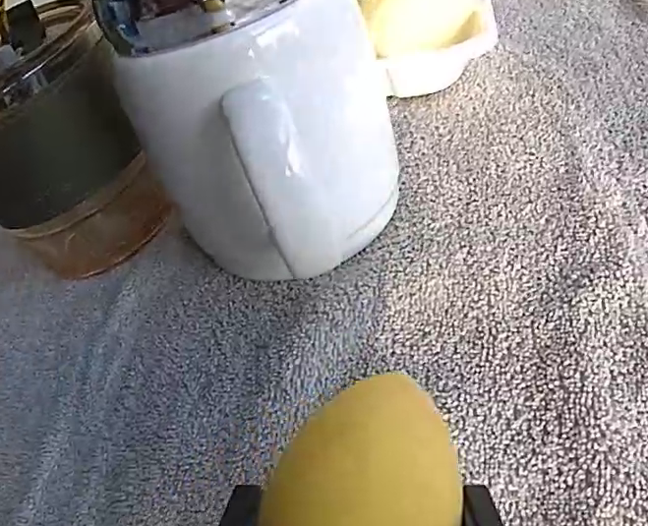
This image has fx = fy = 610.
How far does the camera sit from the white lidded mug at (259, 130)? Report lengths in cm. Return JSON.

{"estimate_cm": 15.4}

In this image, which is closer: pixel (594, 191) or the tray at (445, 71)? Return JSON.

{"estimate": "pixel (594, 191)"}

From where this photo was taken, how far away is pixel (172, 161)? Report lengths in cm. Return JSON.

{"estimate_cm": 19.6}

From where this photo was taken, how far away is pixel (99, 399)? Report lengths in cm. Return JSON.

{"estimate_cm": 21.1}

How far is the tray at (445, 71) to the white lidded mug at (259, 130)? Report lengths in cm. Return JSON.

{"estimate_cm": 15.1}

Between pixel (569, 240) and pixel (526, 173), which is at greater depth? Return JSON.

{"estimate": "pixel (526, 173)"}

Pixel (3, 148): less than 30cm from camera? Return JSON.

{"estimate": true}

